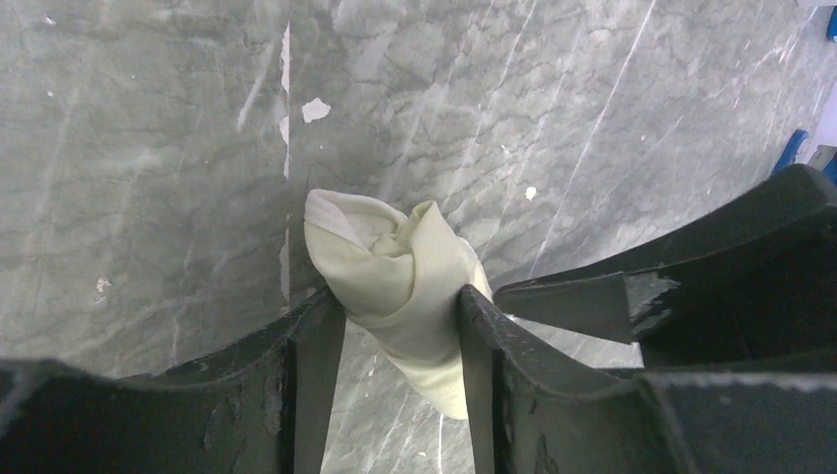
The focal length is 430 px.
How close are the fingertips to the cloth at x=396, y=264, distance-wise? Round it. ~3 centimetres
